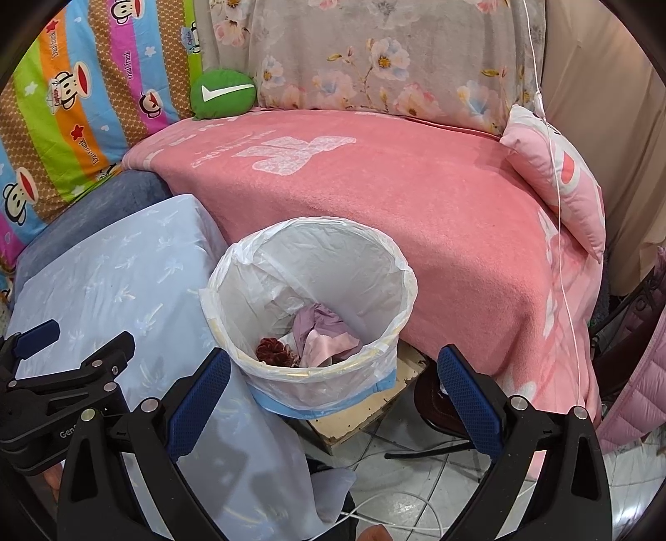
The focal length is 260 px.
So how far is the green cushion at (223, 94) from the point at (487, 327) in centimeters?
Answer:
139.5 cm.
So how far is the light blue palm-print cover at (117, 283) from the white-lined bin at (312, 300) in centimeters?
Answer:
35.9 cm.
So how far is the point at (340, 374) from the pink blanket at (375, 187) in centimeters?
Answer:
30.8 cm.
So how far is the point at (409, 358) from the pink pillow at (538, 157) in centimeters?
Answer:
50.8 cm.
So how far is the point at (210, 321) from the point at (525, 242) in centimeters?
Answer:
44.4 cm.
